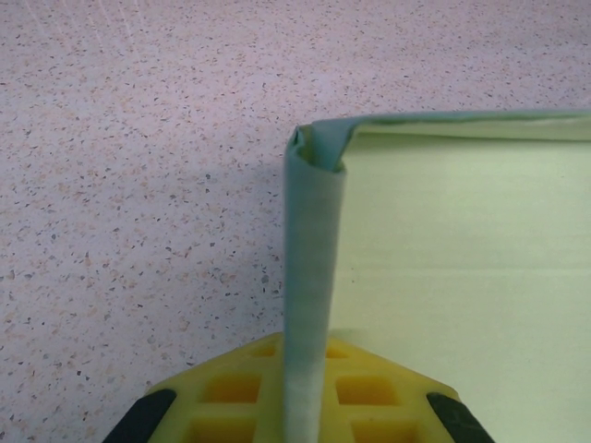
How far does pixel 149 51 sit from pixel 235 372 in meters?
0.324

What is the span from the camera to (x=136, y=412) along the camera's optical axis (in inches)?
2.25

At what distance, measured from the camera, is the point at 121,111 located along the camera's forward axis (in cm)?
27.3

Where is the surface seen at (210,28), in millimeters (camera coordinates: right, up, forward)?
(-81, 182, 337)

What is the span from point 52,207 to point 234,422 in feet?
0.739

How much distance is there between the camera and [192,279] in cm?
20.4

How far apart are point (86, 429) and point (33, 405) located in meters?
0.029

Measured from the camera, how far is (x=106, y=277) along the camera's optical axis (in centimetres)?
20.2

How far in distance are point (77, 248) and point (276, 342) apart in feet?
0.588

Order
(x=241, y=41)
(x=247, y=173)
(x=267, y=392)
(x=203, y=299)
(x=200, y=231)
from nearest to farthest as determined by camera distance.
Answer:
(x=267, y=392)
(x=203, y=299)
(x=200, y=231)
(x=247, y=173)
(x=241, y=41)

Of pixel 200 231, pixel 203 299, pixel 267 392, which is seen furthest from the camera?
pixel 200 231

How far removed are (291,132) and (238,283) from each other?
0.407 feet

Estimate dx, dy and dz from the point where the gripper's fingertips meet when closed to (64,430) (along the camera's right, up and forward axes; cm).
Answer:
(-10.7, -6.2, 7.0)

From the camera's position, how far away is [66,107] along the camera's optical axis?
0.894 ft

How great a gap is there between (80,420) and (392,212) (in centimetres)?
17.6

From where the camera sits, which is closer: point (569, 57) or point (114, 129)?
point (114, 129)

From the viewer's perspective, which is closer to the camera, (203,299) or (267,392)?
(267,392)

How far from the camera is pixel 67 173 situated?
23.9 centimetres

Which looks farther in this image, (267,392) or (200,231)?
(200,231)

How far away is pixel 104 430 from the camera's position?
0.163 metres

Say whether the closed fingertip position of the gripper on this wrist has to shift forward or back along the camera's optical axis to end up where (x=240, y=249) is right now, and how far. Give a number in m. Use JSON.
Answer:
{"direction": "forward", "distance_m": 0.123}

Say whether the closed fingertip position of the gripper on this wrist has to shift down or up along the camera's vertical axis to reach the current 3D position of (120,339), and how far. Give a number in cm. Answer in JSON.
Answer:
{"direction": "down", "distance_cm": 2.7}

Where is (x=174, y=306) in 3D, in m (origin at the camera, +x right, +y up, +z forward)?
(-0.066, -0.047, 0.195)

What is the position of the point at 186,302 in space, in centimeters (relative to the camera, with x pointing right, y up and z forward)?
(-6.0, -4.5, 19.7)

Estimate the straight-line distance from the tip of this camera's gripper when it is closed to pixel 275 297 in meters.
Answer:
0.109

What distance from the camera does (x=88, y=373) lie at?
0.176m

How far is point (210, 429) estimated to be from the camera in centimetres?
5.8
